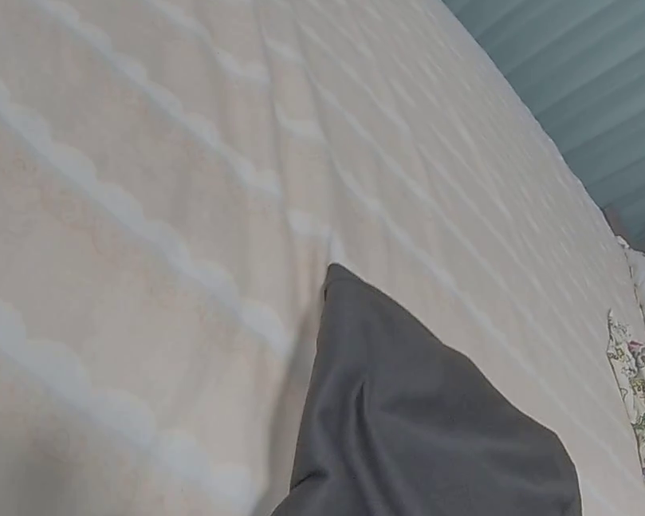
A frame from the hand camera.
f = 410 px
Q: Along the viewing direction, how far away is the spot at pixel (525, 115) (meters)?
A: 1.090 metres
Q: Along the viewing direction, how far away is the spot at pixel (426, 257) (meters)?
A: 0.333 metres
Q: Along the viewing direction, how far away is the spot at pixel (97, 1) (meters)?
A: 0.232 metres
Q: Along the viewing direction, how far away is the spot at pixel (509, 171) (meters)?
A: 0.645 metres
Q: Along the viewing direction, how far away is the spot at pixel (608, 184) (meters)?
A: 1.595 metres
